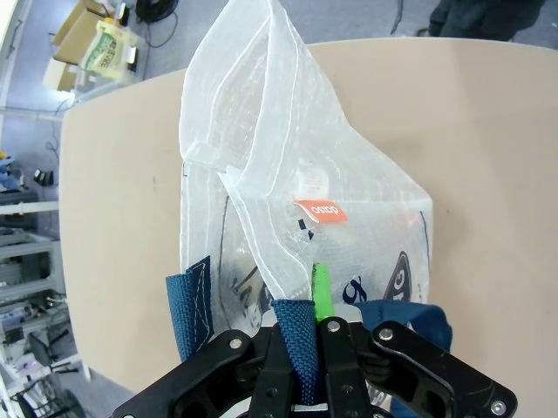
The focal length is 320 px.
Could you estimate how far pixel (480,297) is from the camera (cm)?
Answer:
Close to 31 cm.
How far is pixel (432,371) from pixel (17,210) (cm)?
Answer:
About 211 cm, straight-line.
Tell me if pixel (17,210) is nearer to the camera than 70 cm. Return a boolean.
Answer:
false
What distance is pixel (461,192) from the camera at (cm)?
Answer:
32 cm, roughly.
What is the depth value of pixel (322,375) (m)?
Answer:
Close to 0.09 m.
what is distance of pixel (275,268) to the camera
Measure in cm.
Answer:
About 11 cm.
